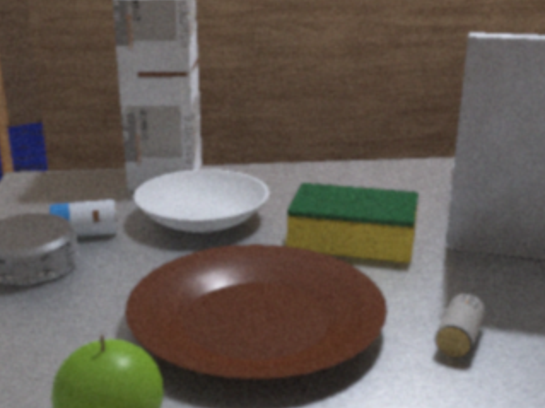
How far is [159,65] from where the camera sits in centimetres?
77.1

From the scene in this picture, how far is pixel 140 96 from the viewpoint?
0.784m

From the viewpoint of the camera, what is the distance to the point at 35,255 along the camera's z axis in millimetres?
611

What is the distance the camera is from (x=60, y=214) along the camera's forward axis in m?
0.694

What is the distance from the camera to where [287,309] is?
0.583m

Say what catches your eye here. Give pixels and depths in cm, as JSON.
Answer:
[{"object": "can", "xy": [28, 250], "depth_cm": 61.1}, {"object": "plate", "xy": [255, 311], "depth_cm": 58.1}, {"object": "box", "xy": [158, 82], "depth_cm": 77.8}, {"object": "sponge", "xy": [354, 221], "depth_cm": 66.1}]

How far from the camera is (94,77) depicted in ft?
3.708
